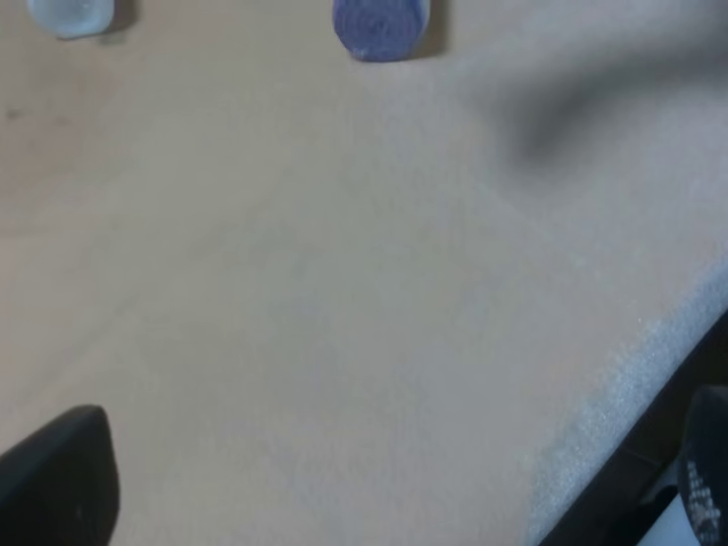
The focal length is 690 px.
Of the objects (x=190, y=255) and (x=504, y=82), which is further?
(x=504, y=82)

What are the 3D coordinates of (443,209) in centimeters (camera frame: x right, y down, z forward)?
(4.8, -3.6, 41.7)

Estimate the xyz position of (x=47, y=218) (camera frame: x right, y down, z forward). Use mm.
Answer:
(-187, -30, 414)

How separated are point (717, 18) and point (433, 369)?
0.35m

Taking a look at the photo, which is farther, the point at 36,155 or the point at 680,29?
the point at 680,29

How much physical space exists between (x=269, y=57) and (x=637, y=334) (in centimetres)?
30.4

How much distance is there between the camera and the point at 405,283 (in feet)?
1.28

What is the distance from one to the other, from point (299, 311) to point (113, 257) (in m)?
0.11

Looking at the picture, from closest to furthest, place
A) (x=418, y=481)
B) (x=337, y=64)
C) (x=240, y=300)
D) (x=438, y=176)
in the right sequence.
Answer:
(x=418, y=481) < (x=240, y=300) < (x=438, y=176) < (x=337, y=64)

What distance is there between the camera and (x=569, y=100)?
464mm

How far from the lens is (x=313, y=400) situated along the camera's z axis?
13.87 inches

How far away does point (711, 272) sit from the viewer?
1.294 ft

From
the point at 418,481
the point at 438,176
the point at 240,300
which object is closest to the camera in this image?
the point at 418,481

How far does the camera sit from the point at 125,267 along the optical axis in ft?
1.30

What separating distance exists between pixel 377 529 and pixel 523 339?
12.5 centimetres

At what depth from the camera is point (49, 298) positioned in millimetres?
386

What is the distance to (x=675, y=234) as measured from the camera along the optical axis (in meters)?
0.41

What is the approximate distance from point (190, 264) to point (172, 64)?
16.6 cm

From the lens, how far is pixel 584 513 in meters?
0.33

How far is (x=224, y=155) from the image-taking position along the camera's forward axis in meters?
0.44

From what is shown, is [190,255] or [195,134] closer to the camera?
[190,255]

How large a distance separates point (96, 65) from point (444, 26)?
0.25 meters

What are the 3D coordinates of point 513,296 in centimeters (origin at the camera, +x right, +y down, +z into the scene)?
(8.4, 1.5, 38.6)
